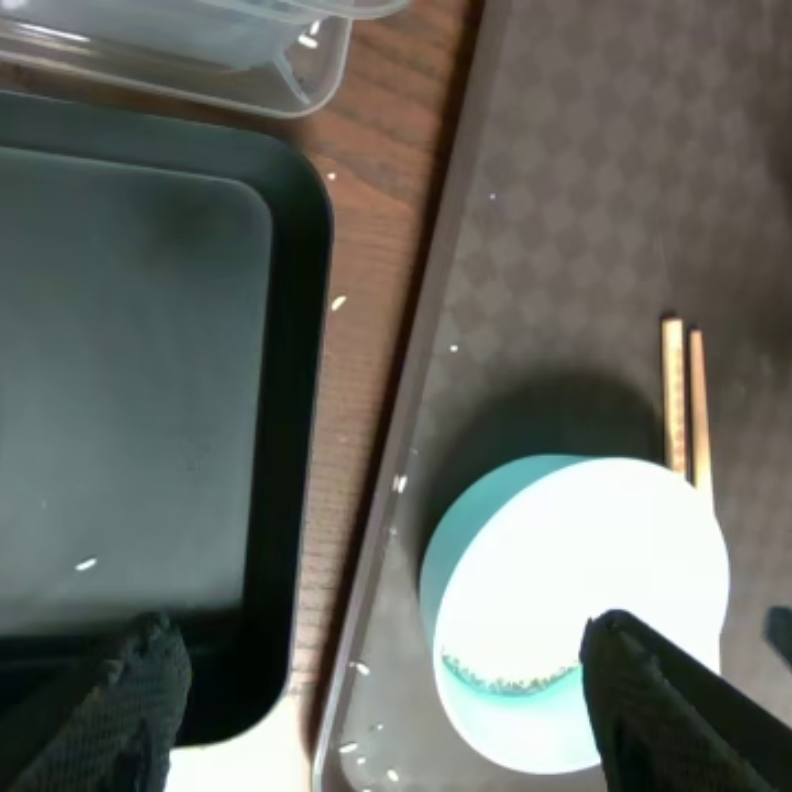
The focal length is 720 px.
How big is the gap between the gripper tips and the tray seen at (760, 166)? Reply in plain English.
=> From the end effector fingertips to the tray seen at (760, 166) it is 287 mm.
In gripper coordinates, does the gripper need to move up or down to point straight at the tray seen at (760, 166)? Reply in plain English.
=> For pointing at the tray seen at (760, 166), the required vertical shift in the gripper's frame is up.
